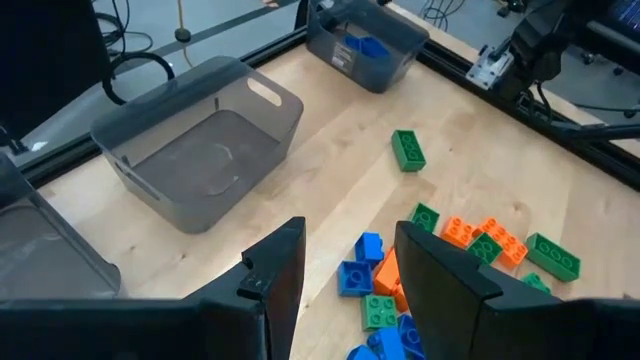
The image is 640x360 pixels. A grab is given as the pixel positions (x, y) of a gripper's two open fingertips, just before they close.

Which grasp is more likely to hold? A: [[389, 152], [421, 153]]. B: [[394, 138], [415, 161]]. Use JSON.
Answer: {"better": "A", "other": "too_narrow"}

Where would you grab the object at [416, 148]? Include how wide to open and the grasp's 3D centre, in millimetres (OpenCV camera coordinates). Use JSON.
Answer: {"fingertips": [[381, 146], [427, 153]], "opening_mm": 75, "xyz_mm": [126, -52, 499]}

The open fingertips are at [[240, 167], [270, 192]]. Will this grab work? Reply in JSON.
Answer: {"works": true}

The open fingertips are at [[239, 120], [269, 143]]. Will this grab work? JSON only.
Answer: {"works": false, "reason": "misses"}

